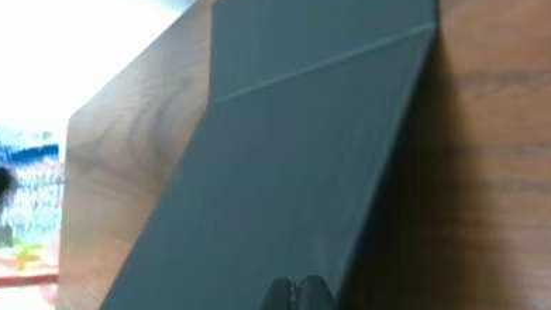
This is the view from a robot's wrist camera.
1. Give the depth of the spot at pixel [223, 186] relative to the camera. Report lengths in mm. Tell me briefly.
The spot at pixel [223, 186] sits 234 mm from the camera.
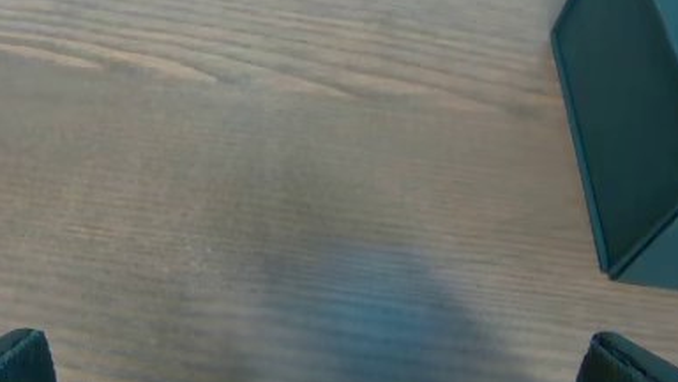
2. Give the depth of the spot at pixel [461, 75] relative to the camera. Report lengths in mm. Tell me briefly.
The spot at pixel [461, 75] sits 338 mm from the camera.
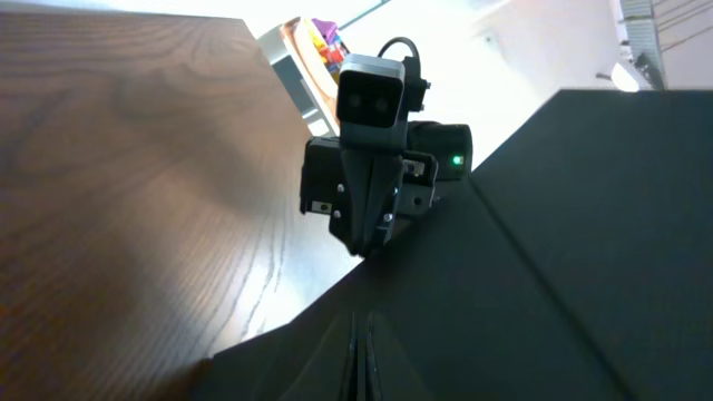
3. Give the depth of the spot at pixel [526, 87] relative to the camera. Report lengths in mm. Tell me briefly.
The spot at pixel [526, 87] sits 2889 mm from the camera.
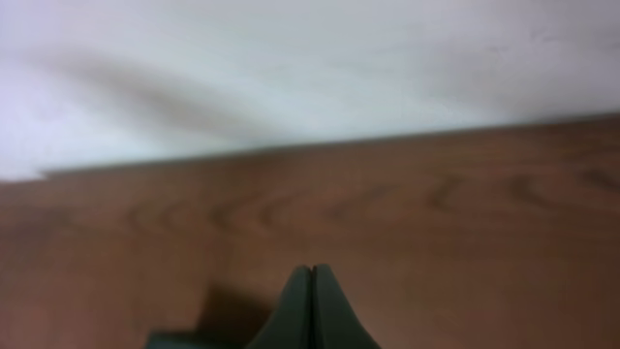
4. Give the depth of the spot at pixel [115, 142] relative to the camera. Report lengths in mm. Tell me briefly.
The spot at pixel [115, 142] sits 584 mm from the camera.
